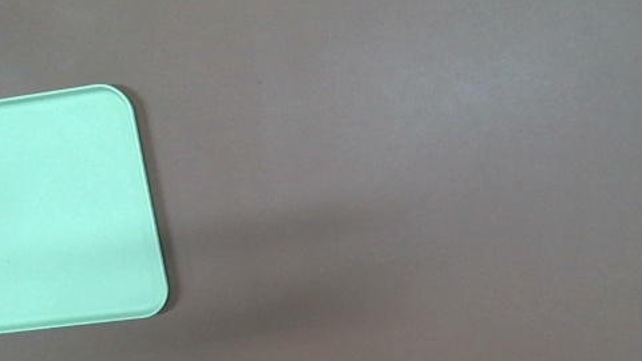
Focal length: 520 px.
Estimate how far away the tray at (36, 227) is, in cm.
60.3
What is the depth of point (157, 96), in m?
0.562
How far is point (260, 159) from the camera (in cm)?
56.8
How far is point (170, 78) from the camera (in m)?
0.557
